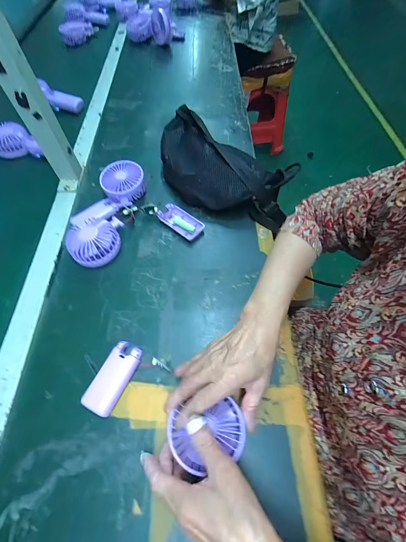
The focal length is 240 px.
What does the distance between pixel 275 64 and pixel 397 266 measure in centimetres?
160.2

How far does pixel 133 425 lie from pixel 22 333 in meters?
0.225

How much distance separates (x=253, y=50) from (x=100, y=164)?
123.1cm

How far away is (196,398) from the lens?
0.273m

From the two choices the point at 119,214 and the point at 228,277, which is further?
the point at 119,214

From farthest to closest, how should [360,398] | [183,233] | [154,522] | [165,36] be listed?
[165,36] → [183,233] → [154,522] → [360,398]

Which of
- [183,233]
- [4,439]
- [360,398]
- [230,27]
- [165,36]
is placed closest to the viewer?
[360,398]

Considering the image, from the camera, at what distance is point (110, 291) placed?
0.422 metres

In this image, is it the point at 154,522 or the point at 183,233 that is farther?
the point at 183,233

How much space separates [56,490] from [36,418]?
0.285 ft

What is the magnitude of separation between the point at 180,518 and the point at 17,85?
599mm

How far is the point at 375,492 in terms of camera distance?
21.2 cm

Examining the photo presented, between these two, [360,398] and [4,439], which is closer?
[360,398]

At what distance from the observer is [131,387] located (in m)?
0.343

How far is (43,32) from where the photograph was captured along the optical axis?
104.0cm

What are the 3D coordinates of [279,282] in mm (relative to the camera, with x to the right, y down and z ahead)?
(98, 15, 313)

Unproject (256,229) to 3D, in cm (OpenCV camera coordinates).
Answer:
(10.5, -8.0, 47.7)

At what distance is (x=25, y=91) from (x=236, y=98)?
0.570 meters

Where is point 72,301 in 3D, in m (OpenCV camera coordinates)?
(-0.220, 0.051, 0.412)

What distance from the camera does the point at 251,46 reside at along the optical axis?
1263 mm

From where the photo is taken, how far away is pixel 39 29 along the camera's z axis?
103.2 cm

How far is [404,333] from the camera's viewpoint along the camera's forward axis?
0.734 ft

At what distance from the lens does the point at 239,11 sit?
1.089 meters
